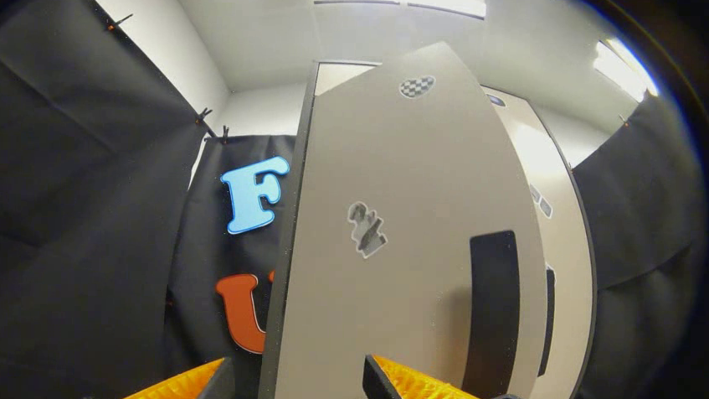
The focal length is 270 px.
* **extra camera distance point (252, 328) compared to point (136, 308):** 7 inches
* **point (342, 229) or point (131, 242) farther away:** Point (131, 242)
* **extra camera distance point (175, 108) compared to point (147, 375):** 13 inches
